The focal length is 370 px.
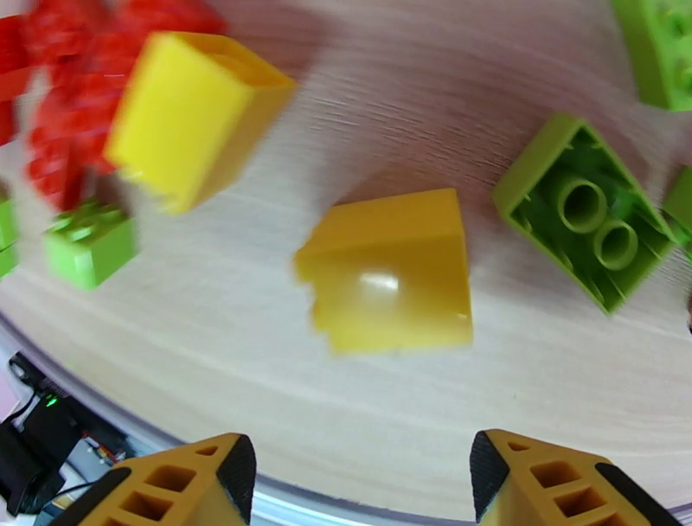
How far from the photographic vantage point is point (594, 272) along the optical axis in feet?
0.279

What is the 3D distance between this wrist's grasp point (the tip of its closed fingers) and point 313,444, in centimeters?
10.1

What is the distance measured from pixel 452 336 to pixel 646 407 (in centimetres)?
14.0

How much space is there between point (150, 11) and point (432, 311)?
11.5 cm

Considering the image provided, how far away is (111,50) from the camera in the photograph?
75 millimetres

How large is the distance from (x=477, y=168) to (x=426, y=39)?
3.9 cm

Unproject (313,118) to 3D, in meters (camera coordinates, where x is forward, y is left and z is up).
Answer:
(0.098, 0.013, 0.044)

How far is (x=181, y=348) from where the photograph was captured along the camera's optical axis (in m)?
0.161

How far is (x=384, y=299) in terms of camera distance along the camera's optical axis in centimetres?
8.6

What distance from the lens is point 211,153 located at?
0.076 m

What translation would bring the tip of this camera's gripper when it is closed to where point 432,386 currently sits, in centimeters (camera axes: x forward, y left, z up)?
(5.0, -2.7, 0.3)

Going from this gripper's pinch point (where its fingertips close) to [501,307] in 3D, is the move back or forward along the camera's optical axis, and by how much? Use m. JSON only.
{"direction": "forward", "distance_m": 0.026}

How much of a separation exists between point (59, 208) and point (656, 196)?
22.9 centimetres

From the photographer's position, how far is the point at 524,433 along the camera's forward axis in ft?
0.480

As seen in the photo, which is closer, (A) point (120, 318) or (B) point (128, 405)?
(A) point (120, 318)

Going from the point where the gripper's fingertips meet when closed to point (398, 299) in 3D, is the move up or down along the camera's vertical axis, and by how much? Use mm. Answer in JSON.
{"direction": "up", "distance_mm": 43}

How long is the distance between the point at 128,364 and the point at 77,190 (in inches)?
4.52

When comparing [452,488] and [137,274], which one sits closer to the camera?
[137,274]

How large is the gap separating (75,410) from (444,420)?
0.343 meters

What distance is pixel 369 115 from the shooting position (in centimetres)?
9.5

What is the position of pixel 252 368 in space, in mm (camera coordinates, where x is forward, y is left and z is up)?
(156, 48, -43)

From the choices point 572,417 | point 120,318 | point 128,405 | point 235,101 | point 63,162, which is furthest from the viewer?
point 128,405

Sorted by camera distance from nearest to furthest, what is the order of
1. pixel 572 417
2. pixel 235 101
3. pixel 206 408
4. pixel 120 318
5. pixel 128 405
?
pixel 235 101
pixel 572 417
pixel 120 318
pixel 206 408
pixel 128 405

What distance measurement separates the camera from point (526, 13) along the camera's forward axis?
70 mm

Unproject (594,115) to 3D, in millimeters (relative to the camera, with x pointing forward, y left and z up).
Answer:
(80, -68, 45)

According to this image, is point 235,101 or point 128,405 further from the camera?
point 128,405

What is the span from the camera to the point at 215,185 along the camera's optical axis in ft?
0.307
